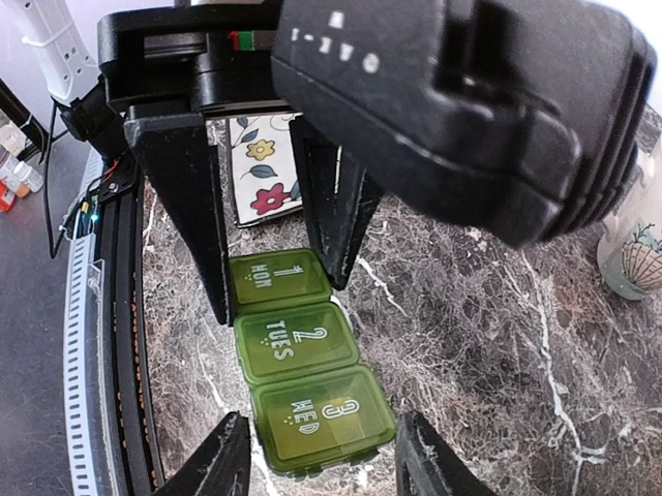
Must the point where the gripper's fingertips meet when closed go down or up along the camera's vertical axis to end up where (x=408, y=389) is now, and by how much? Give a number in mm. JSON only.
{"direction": "down", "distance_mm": 54}

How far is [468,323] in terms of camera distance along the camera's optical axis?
0.863 feet

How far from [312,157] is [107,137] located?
1.400 feet

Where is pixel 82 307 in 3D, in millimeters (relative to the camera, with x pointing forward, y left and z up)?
(350, 282, -69)

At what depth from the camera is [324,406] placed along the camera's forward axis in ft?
0.319

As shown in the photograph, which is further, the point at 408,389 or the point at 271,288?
the point at 408,389

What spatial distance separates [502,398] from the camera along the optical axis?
22.9 centimetres

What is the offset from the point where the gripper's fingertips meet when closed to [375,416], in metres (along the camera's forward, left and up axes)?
(0.003, -0.016, 0.002)

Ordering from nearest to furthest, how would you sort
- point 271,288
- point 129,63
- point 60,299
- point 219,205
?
point 129,63
point 219,205
point 271,288
point 60,299

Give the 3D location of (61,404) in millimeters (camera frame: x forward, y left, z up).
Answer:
(294, 287, -172)

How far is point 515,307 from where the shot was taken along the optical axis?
0.851 ft

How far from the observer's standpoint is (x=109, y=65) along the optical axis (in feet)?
0.223

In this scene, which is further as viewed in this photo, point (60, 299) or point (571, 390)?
point (60, 299)

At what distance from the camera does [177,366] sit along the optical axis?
296 millimetres

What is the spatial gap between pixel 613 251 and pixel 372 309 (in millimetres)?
214

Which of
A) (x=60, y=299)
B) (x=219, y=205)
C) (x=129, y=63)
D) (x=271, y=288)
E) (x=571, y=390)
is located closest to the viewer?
(x=129, y=63)

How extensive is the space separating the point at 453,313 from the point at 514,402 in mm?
88

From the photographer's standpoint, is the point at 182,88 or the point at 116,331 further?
the point at 116,331

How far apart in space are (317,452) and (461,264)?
0.785 ft

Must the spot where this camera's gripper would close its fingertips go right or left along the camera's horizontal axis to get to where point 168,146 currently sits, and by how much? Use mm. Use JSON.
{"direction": "left", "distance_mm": 38}

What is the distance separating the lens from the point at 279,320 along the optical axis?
0.122 meters

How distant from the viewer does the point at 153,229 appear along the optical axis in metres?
0.384

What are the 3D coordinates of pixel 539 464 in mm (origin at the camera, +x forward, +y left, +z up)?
(196, -163, -161)

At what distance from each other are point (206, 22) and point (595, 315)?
0.329 metres

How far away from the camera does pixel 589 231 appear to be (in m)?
0.271

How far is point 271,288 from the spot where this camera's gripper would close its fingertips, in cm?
5.7

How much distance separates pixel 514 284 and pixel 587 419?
0.131 m
